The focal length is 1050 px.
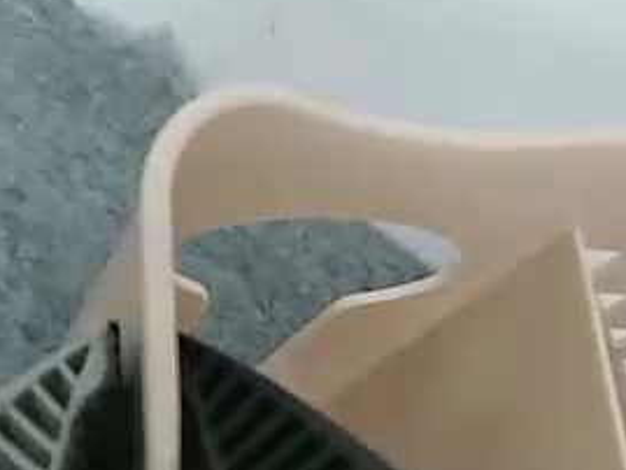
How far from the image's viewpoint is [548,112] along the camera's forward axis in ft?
1.11

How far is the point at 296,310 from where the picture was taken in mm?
342

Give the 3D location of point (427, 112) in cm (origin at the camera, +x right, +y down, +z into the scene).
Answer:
(3.8, -4.0, 35.0)

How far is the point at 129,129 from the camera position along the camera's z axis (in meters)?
0.32

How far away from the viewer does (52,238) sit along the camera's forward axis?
0.945 ft

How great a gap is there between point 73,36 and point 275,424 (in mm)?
233

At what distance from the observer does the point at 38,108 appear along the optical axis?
30.3 centimetres

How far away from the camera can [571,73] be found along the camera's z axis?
1.059ft

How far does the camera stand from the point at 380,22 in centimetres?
32.6

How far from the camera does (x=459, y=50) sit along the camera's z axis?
327 mm

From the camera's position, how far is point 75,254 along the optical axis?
0.956 ft

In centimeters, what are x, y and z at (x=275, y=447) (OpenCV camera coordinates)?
(-0.4, 2.3, 11.1)

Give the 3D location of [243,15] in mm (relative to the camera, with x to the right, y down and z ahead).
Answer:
(-22, -71, 335)
